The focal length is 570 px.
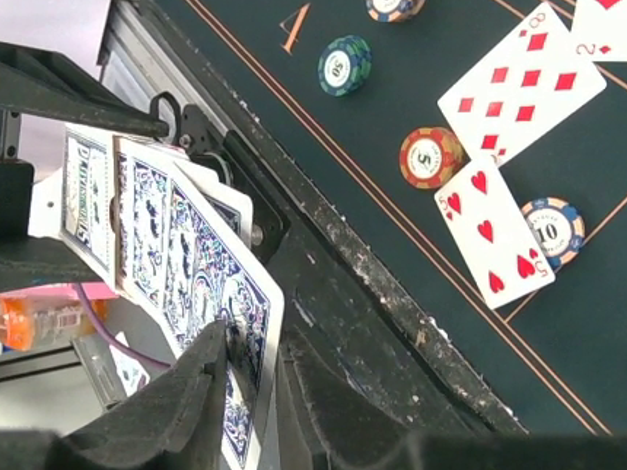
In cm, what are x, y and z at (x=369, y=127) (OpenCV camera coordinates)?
(4.2, -8.2, 45.0)

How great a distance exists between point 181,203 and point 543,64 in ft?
0.856

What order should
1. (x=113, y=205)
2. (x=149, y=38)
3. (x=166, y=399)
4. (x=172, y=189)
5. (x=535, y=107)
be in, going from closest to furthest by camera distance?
(x=166, y=399) < (x=172, y=189) < (x=113, y=205) < (x=535, y=107) < (x=149, y=38)

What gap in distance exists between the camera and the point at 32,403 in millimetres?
2254

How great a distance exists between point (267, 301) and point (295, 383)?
43 mm

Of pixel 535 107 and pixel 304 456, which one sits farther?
pixel 535 107

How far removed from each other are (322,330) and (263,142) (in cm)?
18.5

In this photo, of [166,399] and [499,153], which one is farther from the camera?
[499,153]

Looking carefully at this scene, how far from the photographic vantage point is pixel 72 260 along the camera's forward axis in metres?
0.260

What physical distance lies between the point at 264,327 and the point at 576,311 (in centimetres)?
27.2

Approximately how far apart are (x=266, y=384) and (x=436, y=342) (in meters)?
0.321

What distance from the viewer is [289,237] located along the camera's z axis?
539 mm

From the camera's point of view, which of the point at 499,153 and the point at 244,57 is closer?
the point at 499,153

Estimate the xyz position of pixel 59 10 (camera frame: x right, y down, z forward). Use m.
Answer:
(-0.311, -0.274, 0.679)

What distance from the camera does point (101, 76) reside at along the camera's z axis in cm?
77.4

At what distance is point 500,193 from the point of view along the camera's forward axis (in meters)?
0.359

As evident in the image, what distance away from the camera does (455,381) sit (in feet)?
1.435

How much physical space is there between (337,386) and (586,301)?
294mm

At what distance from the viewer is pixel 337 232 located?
49.3 cm

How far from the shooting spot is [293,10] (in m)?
0.494

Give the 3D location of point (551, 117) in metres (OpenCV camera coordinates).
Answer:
(0.139, -0.068, 0.352)

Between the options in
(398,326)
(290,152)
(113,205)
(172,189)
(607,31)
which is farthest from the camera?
(290,152)

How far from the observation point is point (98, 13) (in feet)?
2.356
